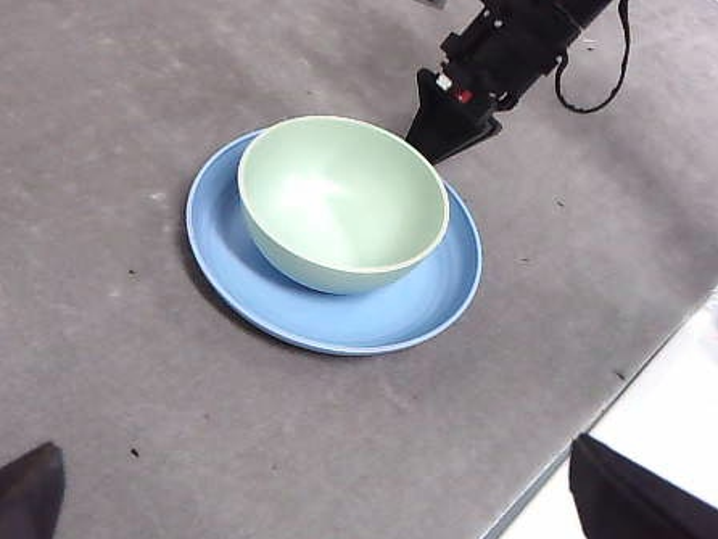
Q: Does the TCP fall short of the plate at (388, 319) after 0.2 m along its heading? (Y/N)
A: Y.
Q: Measure how far the bowl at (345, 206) is from the gripper's fingertips.
A: Roughly 0.40 m.
Q: For alignment with the plate, what lateral step should the arm take?
A: It's 0.04 m to the right.
